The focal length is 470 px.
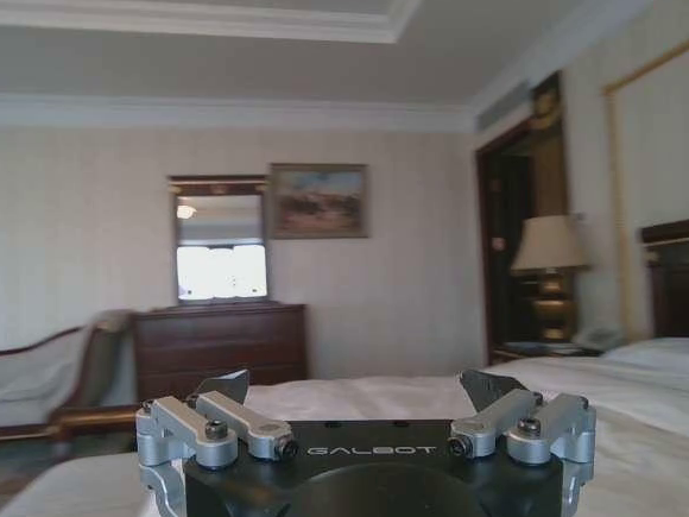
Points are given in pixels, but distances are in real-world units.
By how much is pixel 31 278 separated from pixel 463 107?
11.964 feet

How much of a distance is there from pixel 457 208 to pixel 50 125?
3.238m

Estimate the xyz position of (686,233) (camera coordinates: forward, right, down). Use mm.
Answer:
(2083, 1499, -109)

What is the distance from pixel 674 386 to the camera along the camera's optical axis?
3.885ft

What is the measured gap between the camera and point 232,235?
358.7 centimetres

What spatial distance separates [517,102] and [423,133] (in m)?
0.830

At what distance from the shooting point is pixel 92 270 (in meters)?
3.379

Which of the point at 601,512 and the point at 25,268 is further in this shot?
the point at 25,268

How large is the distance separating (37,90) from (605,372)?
3835mm

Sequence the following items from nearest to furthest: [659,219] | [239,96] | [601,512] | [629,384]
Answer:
[601,512] → [629,384] → [659,219] → [239,96]

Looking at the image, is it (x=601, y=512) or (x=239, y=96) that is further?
(x=239, y=96)

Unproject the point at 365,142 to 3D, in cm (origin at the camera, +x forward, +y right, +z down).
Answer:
(389.0, 16.9, -95.6)

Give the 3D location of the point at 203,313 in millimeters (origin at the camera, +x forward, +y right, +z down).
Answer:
(3075, -935, 364)

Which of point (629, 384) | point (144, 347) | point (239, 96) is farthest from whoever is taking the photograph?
point (239, 96)

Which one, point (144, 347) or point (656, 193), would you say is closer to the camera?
point (656, 193)

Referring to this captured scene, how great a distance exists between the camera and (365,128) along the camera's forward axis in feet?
12.794

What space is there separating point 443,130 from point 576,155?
1424 mm

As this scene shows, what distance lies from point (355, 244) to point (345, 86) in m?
1.209

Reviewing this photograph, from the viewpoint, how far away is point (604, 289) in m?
2.604

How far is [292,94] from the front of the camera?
361.8cm

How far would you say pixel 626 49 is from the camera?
2.464m

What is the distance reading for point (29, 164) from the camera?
3.353 m

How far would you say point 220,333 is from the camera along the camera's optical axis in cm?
308.6
